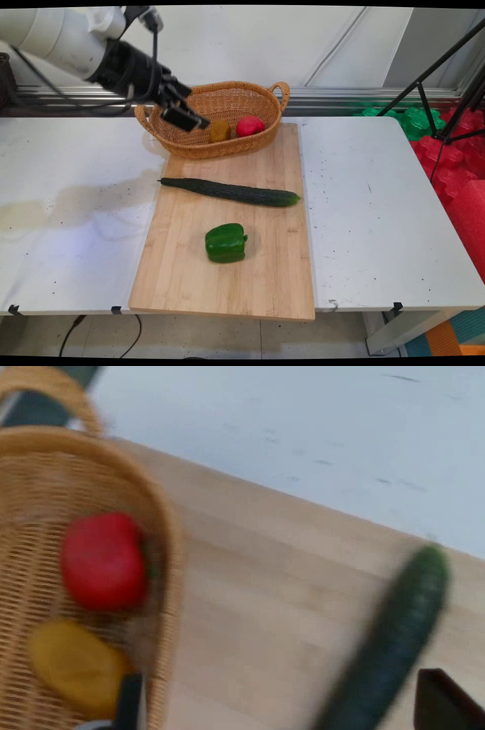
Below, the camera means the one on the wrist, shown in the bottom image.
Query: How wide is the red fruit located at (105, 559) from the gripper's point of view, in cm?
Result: Just about 6.1 centimetres.
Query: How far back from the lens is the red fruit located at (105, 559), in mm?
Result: 428 millimetres or so.
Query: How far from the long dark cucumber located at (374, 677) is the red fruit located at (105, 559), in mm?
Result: Roughly 199 millimetres.
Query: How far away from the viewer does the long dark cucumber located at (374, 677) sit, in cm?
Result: Depth: 40.4 centimetres.
